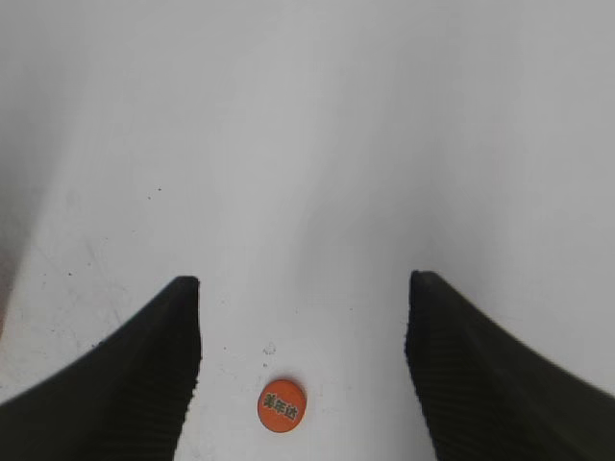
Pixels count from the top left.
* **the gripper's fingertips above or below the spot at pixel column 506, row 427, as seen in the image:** above
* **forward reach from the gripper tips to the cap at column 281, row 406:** 11.0 cm
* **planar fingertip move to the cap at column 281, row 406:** left: 1.3 cm, down: 14.8 cm
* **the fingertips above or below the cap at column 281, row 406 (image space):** above
